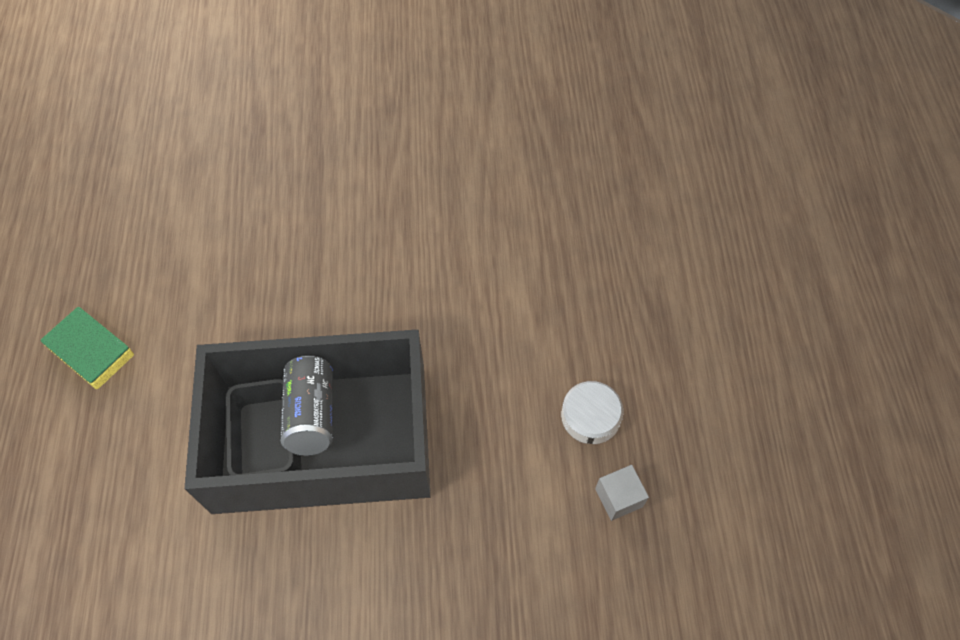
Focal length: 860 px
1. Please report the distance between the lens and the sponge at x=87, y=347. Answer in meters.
The depth is 1.26 m.
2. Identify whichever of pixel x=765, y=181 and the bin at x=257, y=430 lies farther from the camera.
The more distant is pixel x=765, y=181.
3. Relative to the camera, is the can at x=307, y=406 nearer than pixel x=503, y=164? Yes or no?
Yes
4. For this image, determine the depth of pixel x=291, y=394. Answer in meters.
It's 1.12 m away.
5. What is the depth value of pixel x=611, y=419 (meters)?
Depth: 1.19 m.
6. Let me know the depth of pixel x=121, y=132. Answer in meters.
I'd estimate 1.48 m.
